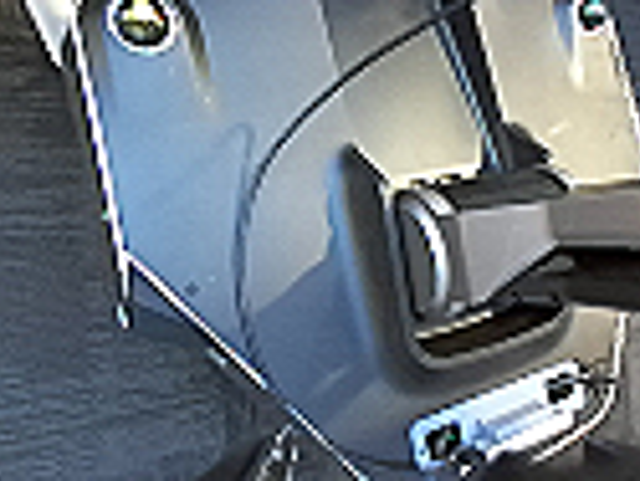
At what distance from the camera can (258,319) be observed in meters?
0.400

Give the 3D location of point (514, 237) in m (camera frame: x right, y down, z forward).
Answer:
(0.134, -0.002, 0.307)

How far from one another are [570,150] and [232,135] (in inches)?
16.09

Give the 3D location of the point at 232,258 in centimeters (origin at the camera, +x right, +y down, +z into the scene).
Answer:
(-7.4, 1.6, 39.9)

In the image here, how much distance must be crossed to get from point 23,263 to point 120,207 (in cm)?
33.2

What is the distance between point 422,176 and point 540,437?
29.7 cm

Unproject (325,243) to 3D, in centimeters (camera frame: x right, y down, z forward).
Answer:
(0.5, 0.3, 42.7)

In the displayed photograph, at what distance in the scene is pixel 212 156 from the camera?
0.408 m

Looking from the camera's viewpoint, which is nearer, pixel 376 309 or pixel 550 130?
pixel 376 309

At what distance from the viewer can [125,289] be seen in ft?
1.256

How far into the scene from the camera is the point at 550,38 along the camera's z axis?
565 mm

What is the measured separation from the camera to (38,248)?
622 mm

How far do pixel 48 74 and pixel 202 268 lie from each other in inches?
16.93

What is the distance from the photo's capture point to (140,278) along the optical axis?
378 millimetres

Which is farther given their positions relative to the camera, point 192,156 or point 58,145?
point 58,145

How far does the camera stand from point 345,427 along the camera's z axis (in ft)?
1.340

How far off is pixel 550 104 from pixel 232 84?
0.382 metres

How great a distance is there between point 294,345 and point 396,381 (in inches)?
4.14

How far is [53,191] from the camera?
24.83 inches

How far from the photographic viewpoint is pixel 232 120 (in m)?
0.419
